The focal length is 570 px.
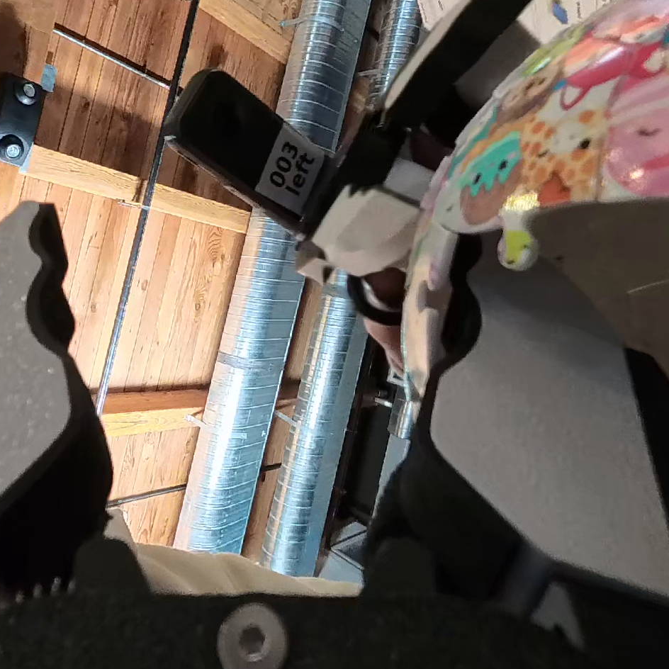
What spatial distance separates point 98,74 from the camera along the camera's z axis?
266.8 centimetres

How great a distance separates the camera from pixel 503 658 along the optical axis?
0.055 meters

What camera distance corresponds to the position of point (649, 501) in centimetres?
7.4

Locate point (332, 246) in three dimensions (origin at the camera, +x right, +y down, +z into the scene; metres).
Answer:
(-0.002, -0.030, 0.187)

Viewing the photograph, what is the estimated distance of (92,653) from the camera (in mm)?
51

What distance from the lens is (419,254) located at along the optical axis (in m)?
0.105

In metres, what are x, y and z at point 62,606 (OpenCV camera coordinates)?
(-0.025, 0.024, 0.053)

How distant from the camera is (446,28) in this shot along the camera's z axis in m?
0.194

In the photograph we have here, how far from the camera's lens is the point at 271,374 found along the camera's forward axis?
11.548 ft

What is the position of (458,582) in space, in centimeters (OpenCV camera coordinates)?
(1.4, 3.0, 7.9)

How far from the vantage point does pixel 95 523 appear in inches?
3.09

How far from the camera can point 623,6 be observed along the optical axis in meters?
0.089
